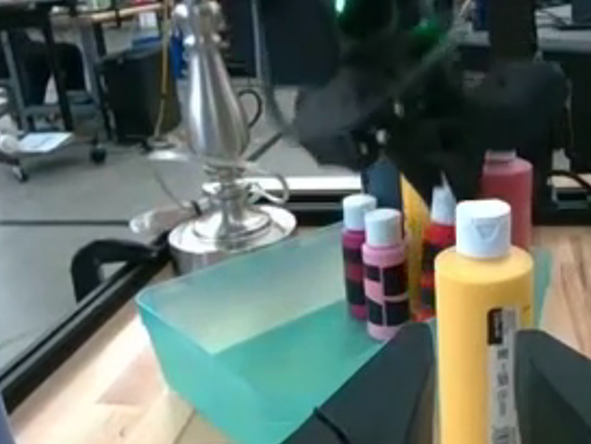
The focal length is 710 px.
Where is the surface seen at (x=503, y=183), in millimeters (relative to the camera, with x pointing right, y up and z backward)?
(141, 26, -463)

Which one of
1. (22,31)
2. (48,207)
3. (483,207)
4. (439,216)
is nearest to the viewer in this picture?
(483,207)

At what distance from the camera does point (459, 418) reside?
1.201ft

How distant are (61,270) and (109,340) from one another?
1829 millimetres

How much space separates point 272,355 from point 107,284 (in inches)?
7.49

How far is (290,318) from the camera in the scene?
57.6 cm

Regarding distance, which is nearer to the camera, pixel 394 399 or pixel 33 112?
pixel 394 399

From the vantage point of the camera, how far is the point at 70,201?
110.63 inches

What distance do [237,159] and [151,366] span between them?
0.696 feet

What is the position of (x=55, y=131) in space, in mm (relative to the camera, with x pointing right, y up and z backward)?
(-1142, 437, -3654)

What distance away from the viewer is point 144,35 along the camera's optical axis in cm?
389.5

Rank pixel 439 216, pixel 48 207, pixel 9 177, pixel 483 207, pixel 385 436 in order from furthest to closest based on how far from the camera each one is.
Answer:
pixel 9 177 > pixel 48 207 > pixel 439 216 > pixel 483 207 > pixel 385 436

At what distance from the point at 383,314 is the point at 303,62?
220 millimetres

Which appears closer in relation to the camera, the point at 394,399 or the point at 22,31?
the point at 394,399

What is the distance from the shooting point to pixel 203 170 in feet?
2.261

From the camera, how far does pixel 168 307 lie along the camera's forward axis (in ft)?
1.707

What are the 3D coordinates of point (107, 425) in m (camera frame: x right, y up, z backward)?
(-0.122, -0.135, -0.490)

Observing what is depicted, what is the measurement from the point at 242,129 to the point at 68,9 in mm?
3219

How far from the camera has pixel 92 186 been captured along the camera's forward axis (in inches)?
115.13

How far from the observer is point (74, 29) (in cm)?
367.0

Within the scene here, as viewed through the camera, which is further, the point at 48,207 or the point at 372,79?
the point at 48,207

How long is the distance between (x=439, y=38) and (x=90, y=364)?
361mm

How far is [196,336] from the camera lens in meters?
0.539
